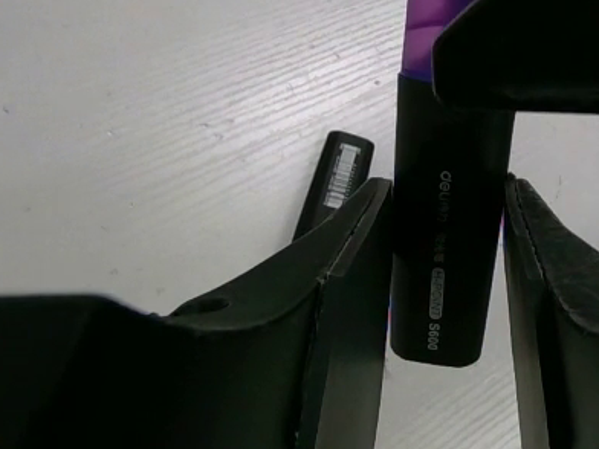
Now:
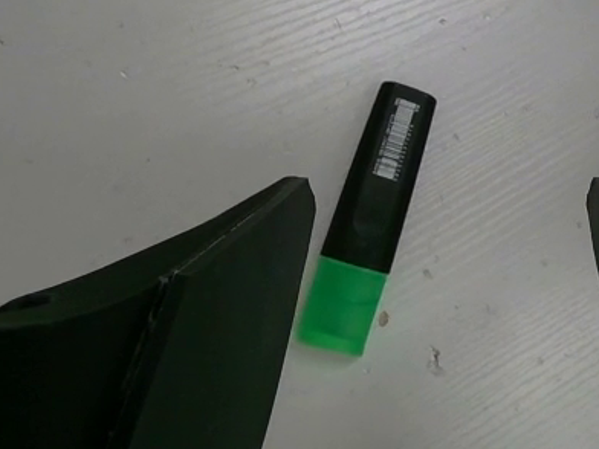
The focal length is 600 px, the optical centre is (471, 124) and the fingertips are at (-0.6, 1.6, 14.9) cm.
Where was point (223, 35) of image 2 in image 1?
[195, 100]
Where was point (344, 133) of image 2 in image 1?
[298, 175]
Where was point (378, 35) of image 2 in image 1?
[323, 95]
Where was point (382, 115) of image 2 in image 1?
[330, 157]
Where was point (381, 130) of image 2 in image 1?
[329, 169]
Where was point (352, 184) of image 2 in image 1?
[306, 214]
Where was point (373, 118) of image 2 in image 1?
[323, 160]
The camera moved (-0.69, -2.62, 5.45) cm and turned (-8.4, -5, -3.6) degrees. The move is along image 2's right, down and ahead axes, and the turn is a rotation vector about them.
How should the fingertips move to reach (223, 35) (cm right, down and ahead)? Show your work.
Same point in image 1: (195, 100)
Lens distortion: small
With the camera's turn undone = (195, 100) rotated by (8.4, 5, 3.6) degrees = (256, -2)
Parallax in y = -2 − 35 = -37 px
Pixels from centre = -2 − 124 = -126 px
Depth = (focal length × move down − pixels from centre × move ahead) / parallax = (600 × (-2.62) − (-126) × 5.45) / (-37) = (-1572 − (-686.7)) / (-37) = -885.3 / (-37) = 23.9 cm
Right of the camera = (x − centre x) × depth / focal length = (223 − 471) × 23.9 / 600 = -9.9 cm
Down from the camera = (y − centre y) × depth / focal length = (35 − 124) × 23.9 / 600 = -3.5 cm
From the fingertips = (right, down, depth) − fingertips = (-9.9, -3.5, 23.9) − (-0.6, 1.6, 14.9) = (-9.3, -5.1, 9.0) cm
Between the fingers? no
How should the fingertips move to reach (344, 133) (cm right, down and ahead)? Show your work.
Same point in image 1: (298, 175)
Lens distortion: small
With the camera's turn undone = (298, 175) rotated by (8.4, 5, 3.6) degrees = (354, 78)
Parallax in y = 78 − 133 = -55 px
Pixels from centre = 78 − 124 = -46 px
Depth = (focal length × move down − pixels from centre × move ahead) / parallax = (600 × (-2.62) − (-46) × 5.45) / (-55) = (-1572 − (-250.7)) / (-55) = -1321.3 / (-55) = 24.0 cm
Right of the camera = (x − centre x) × depth / focal length = (344 − 471) × 24.0 / 600 = -5.1 cm
Down from the camera = (y − centre y) × depth / focal length = (133 − 124) × 24.0 / 600 = 0.4 cm
From the fingertips = (right, down, depth) − fingertips = (-5.1, 0.4, 24.0) − (-0.6, 1.6, 14.9) = (-4.5, -1.2, 9.1) cm
Between the fingers? no
